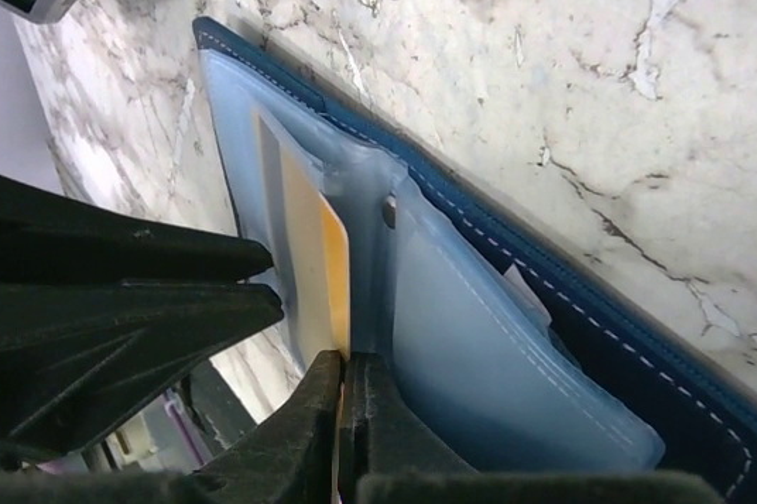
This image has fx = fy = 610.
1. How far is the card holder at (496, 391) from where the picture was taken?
107 mm
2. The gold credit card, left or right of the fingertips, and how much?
Left 8 mm
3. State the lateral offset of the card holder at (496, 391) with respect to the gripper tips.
Right 27 mm
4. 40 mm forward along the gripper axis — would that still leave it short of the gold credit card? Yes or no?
No
